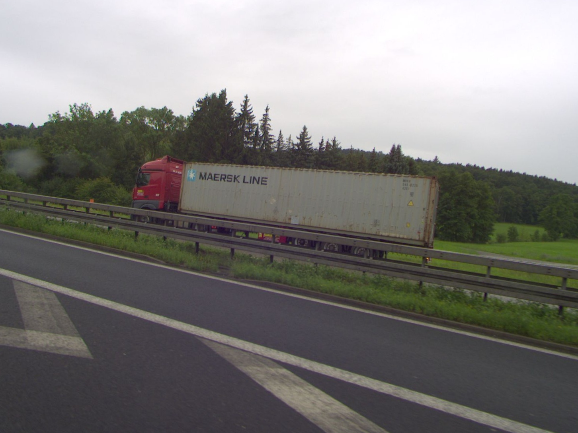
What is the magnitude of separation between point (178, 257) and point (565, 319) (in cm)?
938

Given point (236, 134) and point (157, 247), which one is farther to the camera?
point (236, 134)

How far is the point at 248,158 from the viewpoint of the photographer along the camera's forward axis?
5706 cm

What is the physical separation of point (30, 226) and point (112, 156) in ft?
209

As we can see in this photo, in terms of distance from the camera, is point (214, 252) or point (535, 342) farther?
point (214, 252)

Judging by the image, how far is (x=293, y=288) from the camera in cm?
931

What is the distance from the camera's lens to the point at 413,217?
15630 mm

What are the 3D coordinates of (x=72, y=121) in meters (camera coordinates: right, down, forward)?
(-36.43, -15.49, 63.66)

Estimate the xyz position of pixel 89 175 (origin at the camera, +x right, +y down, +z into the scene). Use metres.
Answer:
(-34.67, -6.81, 65.98)

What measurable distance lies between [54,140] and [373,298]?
73627 mm

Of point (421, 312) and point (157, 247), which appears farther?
point (157, 247)

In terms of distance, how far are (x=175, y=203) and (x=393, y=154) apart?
56.9 metres

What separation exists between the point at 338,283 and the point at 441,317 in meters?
2.34

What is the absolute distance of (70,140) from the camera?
6542 centimetres

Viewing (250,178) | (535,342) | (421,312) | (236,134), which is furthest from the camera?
(236,134)

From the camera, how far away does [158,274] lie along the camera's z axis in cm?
863

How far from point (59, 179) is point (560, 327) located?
68.0 meters

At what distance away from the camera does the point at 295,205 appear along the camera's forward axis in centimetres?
1755

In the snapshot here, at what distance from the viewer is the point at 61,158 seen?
62.7m

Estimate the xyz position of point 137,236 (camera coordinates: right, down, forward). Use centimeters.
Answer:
(-528, 68, 1332)

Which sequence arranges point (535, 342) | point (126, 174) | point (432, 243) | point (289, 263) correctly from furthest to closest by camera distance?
point (126, 174) → point (432, 243) → point (289, 263) → point (535, 342)

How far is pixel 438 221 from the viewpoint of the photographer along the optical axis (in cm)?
1531

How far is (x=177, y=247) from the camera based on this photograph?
11.0 metres
